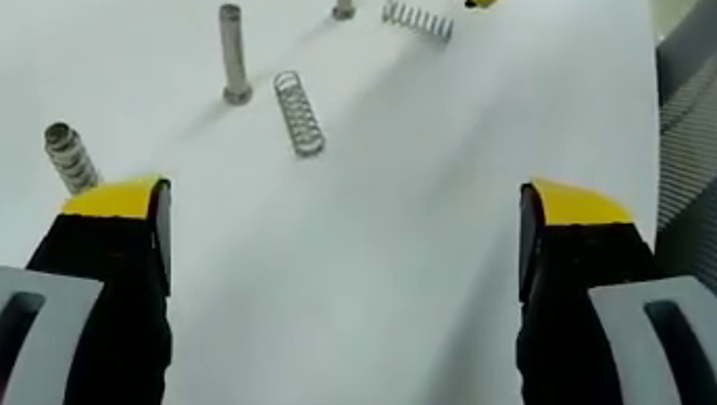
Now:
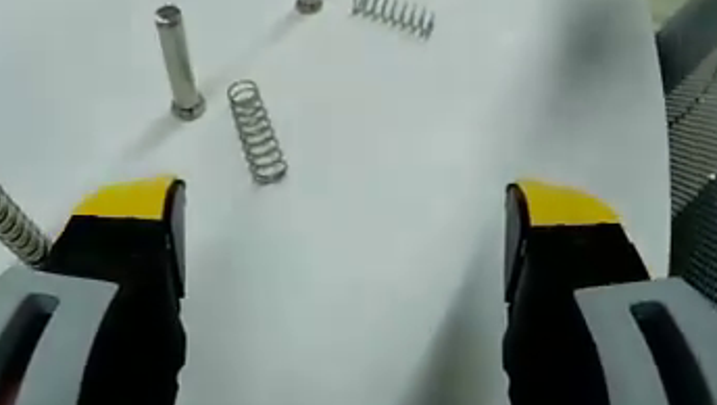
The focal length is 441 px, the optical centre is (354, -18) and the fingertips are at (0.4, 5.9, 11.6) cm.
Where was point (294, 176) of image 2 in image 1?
[330, 161]
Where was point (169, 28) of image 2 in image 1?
[230, 22]
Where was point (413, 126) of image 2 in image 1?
[434, 118]
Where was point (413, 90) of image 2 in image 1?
[435, 88]
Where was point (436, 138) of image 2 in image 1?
[454, 130]
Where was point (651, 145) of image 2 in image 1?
[644, 147]
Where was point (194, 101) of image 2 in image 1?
[245, 88]
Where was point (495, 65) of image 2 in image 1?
[507, 70]
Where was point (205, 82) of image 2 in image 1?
[253, 74]
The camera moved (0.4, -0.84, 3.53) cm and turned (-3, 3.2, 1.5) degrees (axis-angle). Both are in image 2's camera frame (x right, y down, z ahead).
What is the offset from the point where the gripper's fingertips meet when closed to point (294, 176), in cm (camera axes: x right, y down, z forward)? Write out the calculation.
Match in image 1: (330, 161)
Lens distortion: too large to triangulate
Estimated depth ≈ 17.4 cm
Right of the camera ≈ -2.5 cm
Down from the camera ≈ 8.2 cm
From the fingertips = (right, down, depth) - fingertips = (-2.5, 8.2, 17.4) - (0.4, 5.9, 11.6) = (-2.9, 2.3, 5.8) cm
Between the fingers? no
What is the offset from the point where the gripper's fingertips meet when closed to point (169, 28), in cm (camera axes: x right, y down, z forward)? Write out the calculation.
Match in image 1: (230, 22)
Lens distortion: too large to triangulate
Estimated depth ≈ 16.9 cm
Right of the camera ≈ -7.6 cm
Down from the camera ≈ 1.9 cm
From the fingertips = (right, down, depth) - fingertips = (-7.6, 1.9, 16.9) - (0.4, 5.9, 11.6) = (-8.0, -4.0, 5.3) cm
Between the fingers? no
